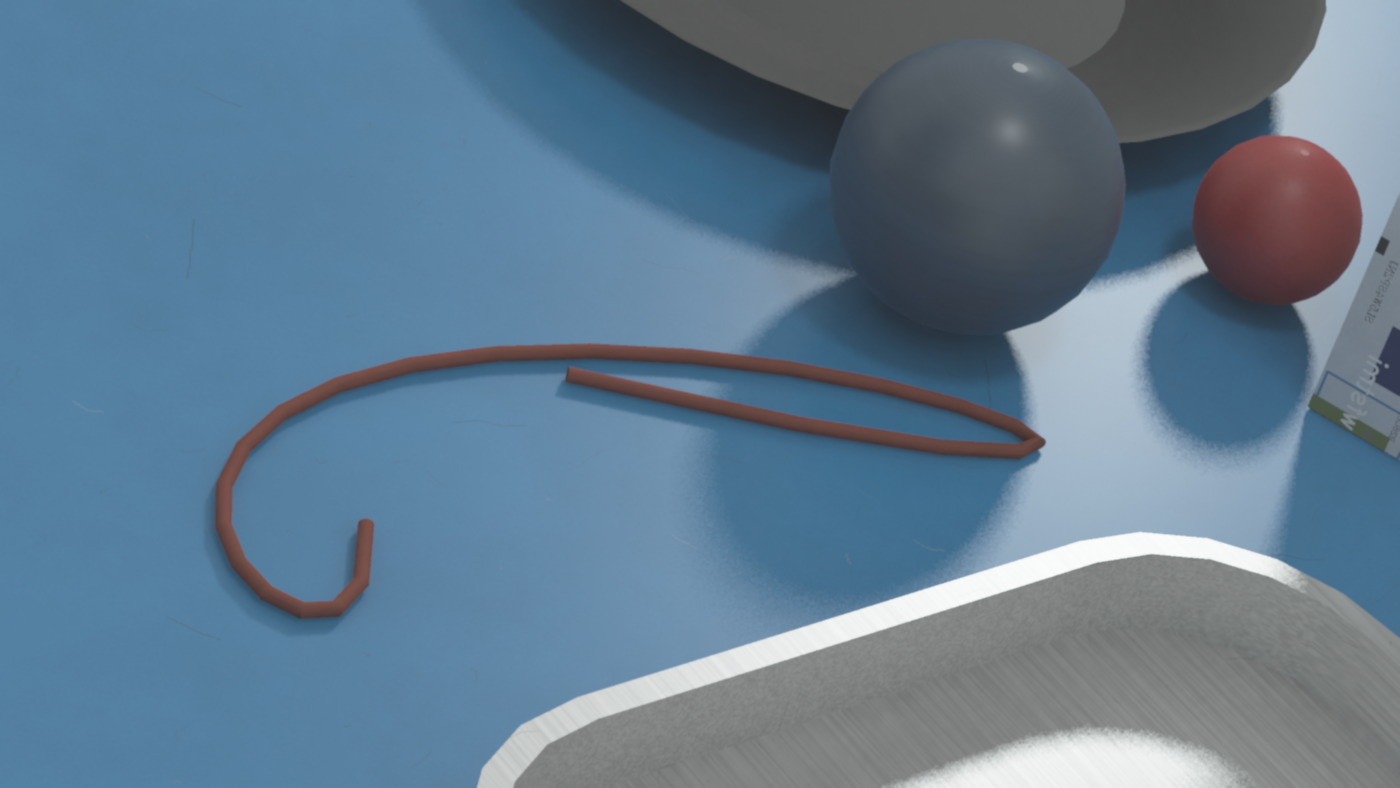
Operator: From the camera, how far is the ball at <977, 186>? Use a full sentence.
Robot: Seen from the camera, the ball at <977, 186> lies at a depth of 1028 millimetres.
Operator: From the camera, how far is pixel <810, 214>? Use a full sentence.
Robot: Seen from the camera, pixel <810, 214> lies at a depth of 1096 millimetres.
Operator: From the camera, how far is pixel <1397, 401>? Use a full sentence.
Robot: Seen from the camera, pixel <1397, 401> lies at a depth of 1072 millimetres.
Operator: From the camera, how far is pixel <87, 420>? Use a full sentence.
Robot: Seen from the camera, pixel <87, 420> lies at a depth of 972 millimetres.
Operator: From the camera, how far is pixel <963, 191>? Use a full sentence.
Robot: Seen from the camera, pixel <963, 191> lies at a depth of 1029 millimetres.
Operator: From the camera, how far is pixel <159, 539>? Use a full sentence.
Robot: Seen from the camera, pixel <159, 539> lies at a depth of 949 millimetres.
